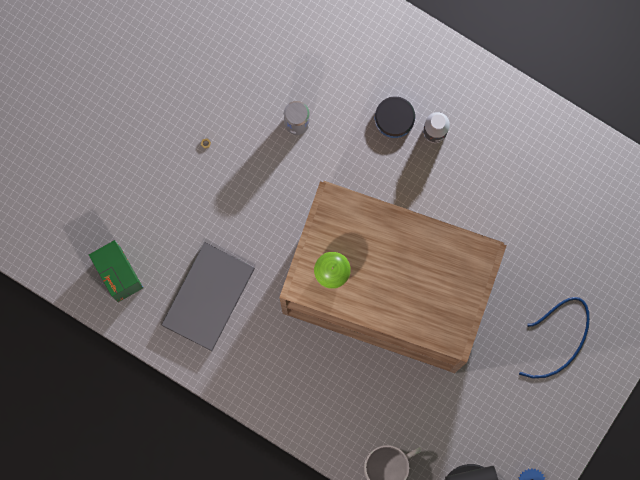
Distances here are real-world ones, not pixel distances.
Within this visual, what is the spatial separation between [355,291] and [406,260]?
11.5cm

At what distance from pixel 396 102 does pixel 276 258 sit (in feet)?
1.36

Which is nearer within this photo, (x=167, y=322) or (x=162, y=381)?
(x=167, y=322)

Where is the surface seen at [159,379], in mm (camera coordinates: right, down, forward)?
(-395, 344, 6016)

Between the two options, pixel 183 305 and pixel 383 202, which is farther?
pixel 183 305

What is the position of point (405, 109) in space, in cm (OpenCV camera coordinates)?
(18.0, -27.4, 513.0)

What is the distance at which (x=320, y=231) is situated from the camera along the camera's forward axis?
4.71m

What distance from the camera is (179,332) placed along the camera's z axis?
16.695 ft

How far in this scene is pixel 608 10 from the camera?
20.054 ft

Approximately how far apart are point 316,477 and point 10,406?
77.3cm

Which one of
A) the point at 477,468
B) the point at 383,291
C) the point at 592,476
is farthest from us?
the point at 592,476

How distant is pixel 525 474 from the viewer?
507.4 centimetres

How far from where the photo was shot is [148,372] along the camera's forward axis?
236.91 inches

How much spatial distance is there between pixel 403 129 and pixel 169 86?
505mm

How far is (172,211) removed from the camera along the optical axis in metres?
5.14

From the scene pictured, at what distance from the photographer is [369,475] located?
16.671 feet

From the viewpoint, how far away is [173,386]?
6.01m
